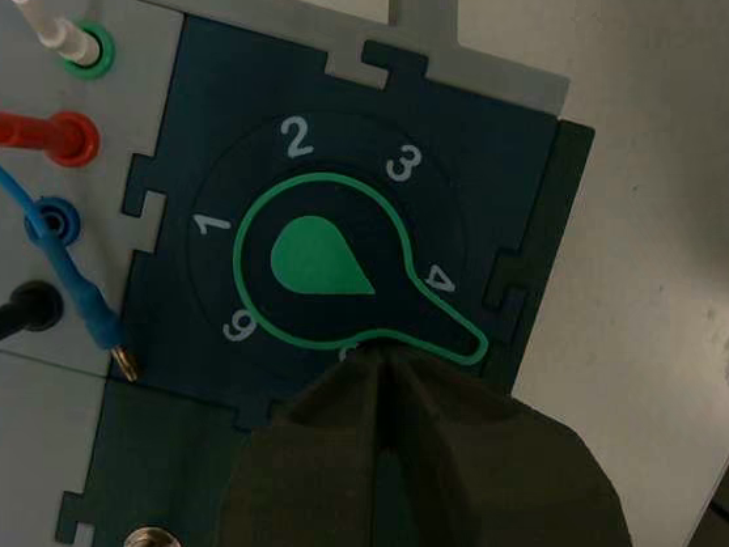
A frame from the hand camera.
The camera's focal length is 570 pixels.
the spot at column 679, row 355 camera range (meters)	0.255
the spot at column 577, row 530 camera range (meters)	0.071
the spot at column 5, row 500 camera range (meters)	0.160
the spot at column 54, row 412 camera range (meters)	0.155
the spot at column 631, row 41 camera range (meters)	0.229
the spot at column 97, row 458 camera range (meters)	0.158
